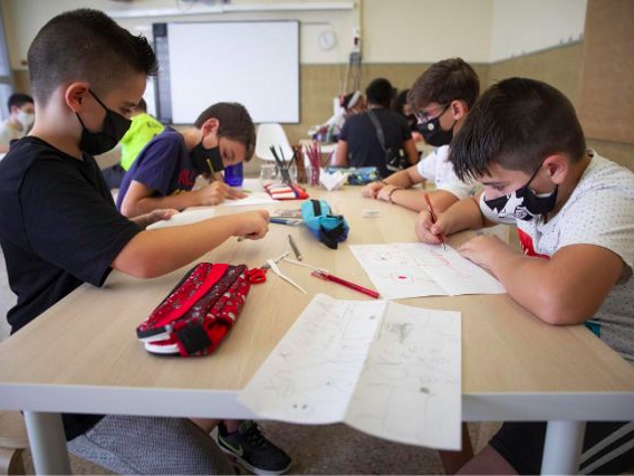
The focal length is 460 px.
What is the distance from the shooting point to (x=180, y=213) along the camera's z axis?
4.77 feet

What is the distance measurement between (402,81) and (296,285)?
542cm

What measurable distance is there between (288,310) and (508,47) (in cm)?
525

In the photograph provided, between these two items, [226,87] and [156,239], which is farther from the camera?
[226,87]

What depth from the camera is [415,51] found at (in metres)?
5.70

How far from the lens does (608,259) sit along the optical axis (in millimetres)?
731

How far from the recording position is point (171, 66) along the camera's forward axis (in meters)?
5.81

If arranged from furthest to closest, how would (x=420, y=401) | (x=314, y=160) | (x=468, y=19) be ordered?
1. (x=468, y=19)
2. (x=314, y=160)
3. (x=420, y=401)

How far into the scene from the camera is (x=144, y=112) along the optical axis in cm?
277

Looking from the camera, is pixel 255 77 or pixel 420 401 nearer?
pixel 420 401

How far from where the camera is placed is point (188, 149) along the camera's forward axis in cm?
174

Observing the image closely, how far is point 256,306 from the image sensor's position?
0.77 metres

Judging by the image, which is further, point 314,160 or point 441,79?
point 314,160

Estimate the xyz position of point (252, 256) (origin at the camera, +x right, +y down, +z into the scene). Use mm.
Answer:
(-147, 42, 1042)

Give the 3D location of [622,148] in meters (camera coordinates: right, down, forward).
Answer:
(1.72, -0.51, 2.61)

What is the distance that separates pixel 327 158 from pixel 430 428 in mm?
3348

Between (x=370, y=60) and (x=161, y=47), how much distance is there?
2.65m

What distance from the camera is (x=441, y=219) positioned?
119cm

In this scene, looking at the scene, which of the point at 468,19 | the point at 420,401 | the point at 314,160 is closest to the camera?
the point at 420,401

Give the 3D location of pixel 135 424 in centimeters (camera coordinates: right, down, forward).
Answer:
(-32, 33, 80)

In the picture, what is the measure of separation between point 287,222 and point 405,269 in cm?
48

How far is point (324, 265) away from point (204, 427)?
52 cm

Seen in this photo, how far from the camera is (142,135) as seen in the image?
2.58 metres
